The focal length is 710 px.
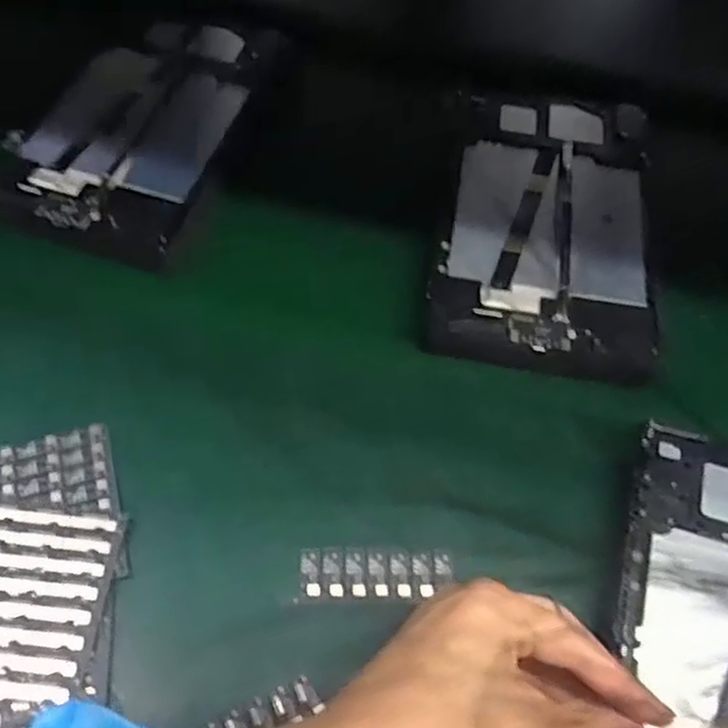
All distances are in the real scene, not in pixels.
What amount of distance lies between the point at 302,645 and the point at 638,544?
0.597 ft

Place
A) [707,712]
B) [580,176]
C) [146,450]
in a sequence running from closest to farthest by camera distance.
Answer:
1. [707,712]
2. [146,450]
3. [580,176]

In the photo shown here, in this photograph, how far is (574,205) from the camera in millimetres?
509

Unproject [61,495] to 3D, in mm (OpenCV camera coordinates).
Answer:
(-169, 74, 396)

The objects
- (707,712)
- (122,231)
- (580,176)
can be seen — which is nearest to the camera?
(707,712)

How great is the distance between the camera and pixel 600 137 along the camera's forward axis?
0.553 metres

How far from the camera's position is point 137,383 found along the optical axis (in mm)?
439

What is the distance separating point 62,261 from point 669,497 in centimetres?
39.8

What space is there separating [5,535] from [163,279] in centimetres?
18.1

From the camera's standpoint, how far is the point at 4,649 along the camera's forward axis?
1.151ft

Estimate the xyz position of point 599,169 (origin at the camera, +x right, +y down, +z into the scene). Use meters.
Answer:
(0.176, -0.146, 0.530)

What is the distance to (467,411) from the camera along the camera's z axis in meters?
0.424

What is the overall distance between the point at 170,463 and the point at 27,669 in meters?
0.126

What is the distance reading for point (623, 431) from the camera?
15.96 inches

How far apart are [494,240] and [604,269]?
7.7 centimetres

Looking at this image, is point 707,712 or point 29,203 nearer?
point 707,712

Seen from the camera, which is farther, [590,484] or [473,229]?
[473,229]

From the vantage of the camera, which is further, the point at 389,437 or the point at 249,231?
the point at 249,231

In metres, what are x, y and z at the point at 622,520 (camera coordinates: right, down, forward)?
(0.137, 0.083, 0.375)

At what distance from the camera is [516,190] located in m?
0.512

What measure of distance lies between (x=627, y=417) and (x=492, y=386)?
0.079 m

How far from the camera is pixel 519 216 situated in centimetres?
49.8

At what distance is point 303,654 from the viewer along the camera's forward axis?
36.4 cm
